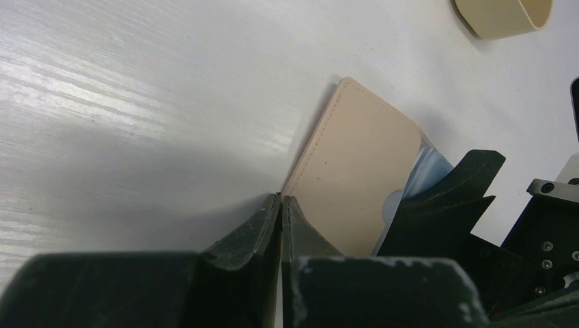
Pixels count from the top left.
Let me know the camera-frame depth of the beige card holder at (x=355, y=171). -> ~0.178 m
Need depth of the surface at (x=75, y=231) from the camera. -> ~0.105 m
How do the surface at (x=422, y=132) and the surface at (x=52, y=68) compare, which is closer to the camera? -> the surface at (x=52, y=68)
